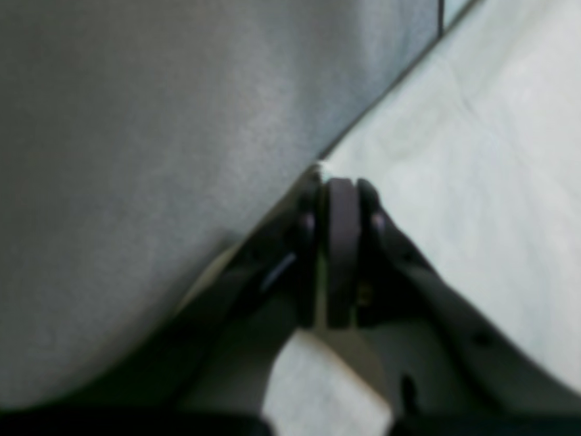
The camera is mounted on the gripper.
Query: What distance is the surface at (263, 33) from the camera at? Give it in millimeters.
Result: I'd say 162 millimeters.
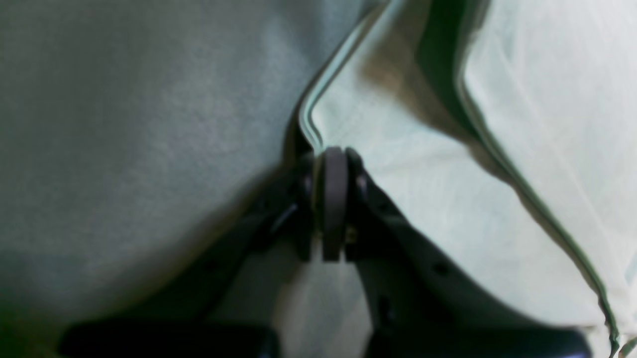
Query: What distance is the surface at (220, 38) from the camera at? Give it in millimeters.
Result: I'd say 98 millimeters.
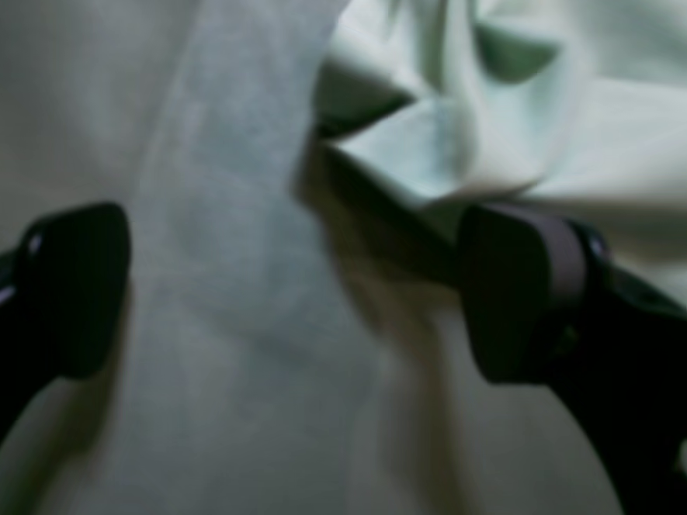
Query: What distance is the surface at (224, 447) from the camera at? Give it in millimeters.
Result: I'd say 127 millimeters.
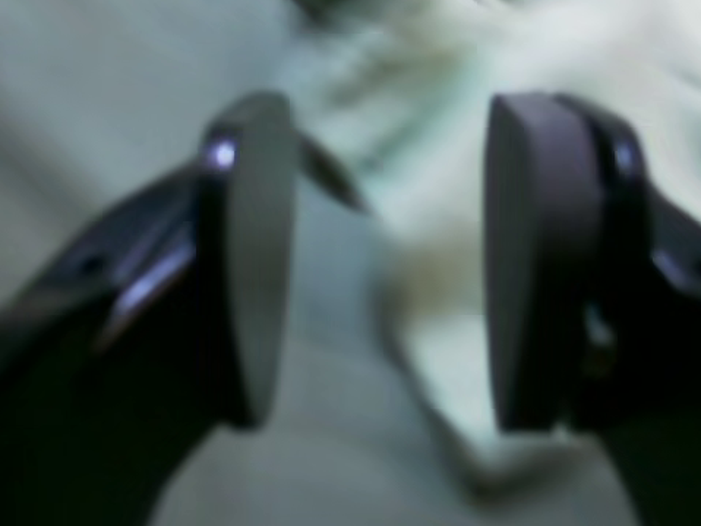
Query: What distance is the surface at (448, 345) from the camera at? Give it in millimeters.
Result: I'd say 223 millimeters.
